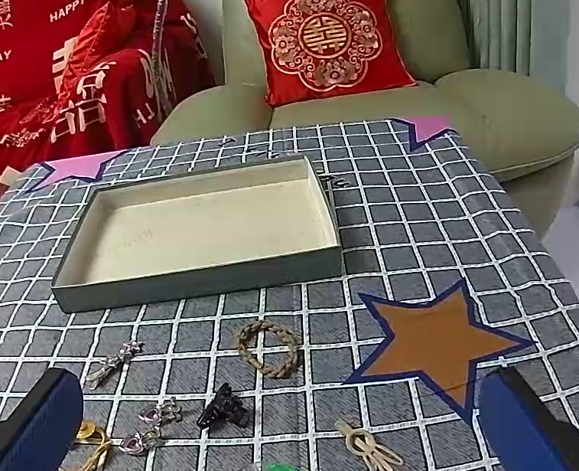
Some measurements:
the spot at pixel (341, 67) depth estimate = 1165 mm
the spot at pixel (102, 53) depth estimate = 1193 mm
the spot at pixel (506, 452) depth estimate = 89 mm
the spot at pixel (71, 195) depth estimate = 635 mm
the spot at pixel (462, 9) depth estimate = 1384 mm
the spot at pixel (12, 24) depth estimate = 1475 mm
